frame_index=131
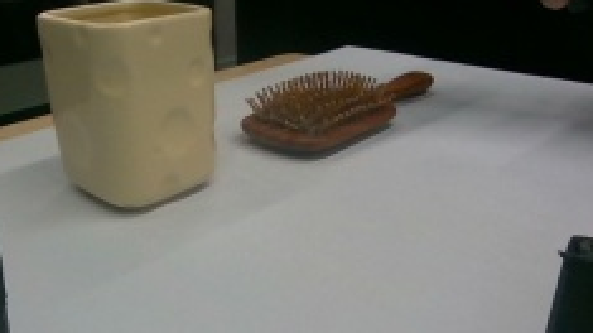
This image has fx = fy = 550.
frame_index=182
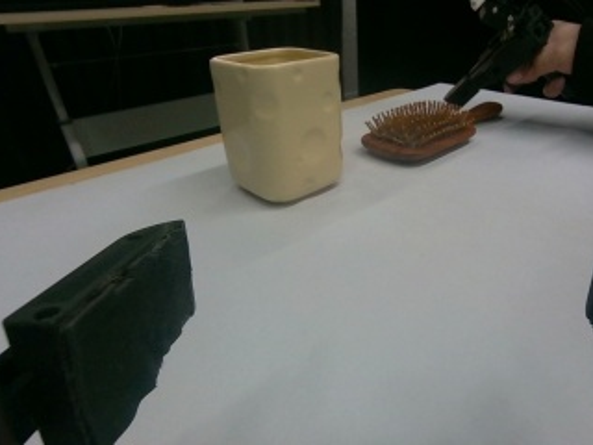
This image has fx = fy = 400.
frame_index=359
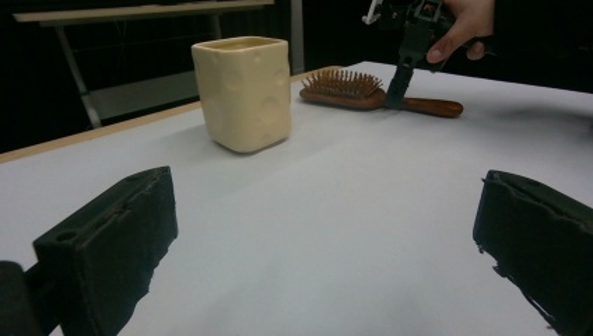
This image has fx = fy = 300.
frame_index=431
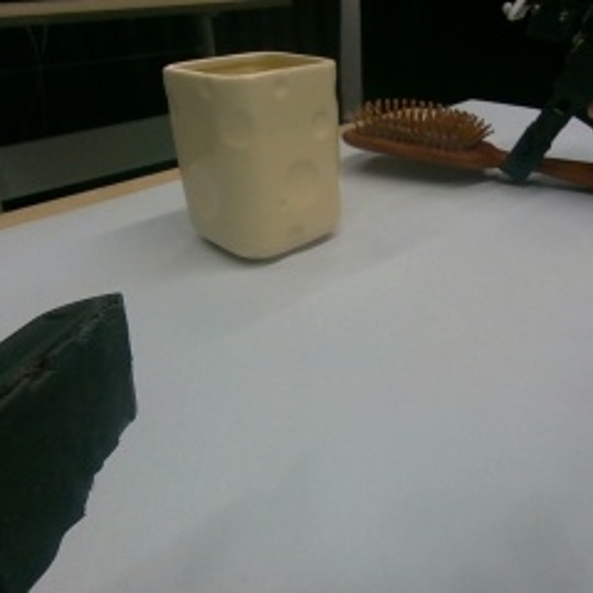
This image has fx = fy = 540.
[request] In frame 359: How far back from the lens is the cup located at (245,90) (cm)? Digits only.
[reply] 29.8
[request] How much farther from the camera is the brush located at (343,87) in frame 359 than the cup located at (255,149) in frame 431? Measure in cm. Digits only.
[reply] 15.9
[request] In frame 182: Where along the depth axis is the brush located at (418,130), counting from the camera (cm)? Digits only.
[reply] 42.4
